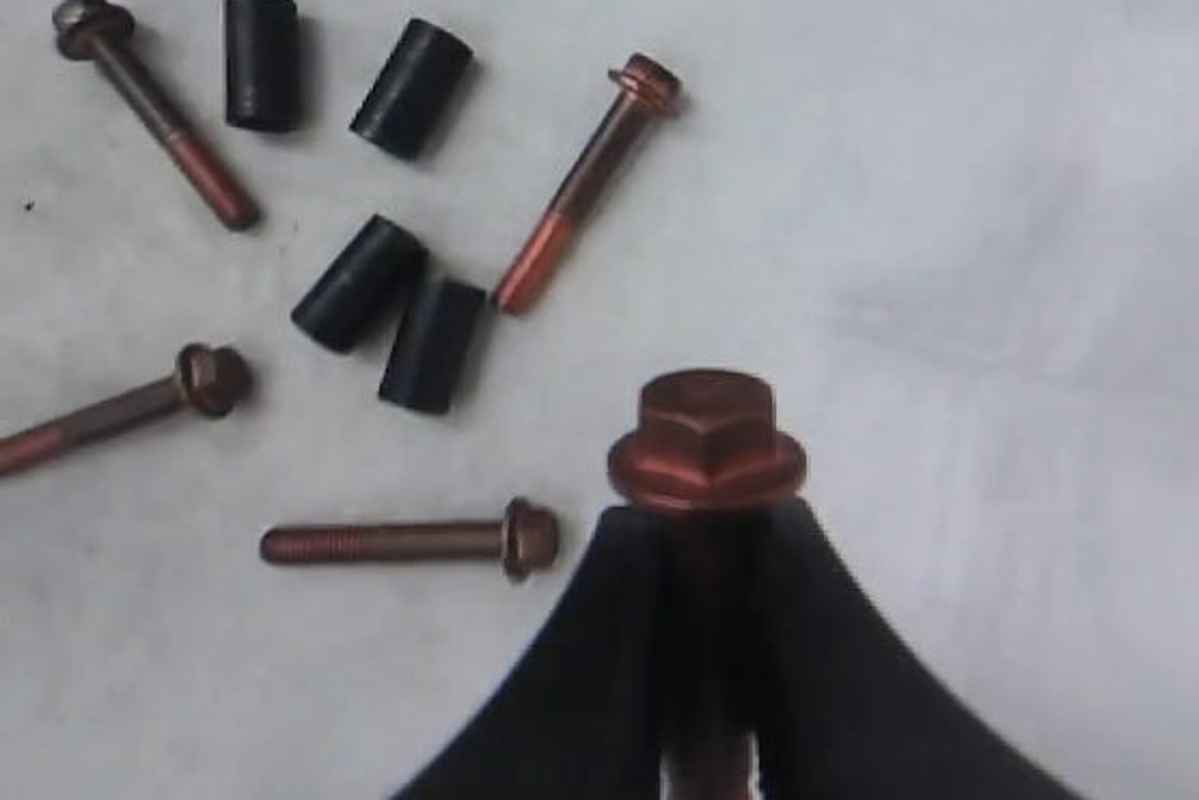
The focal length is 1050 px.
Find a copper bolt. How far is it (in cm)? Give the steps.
Position in the image: (650, 89)
Edges: (529, 307), (655, 63)
Apparent span = sqrt((655 - 529)**2 + (307 - 63)**2) = 275 px
Real span ~ 6.6 cm
Distance = focal length * real span / apparent span = 1050 * 6.6 / 275 = 25.2 cm
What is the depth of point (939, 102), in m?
0.251
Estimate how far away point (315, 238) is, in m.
0.261
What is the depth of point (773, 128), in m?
0.254
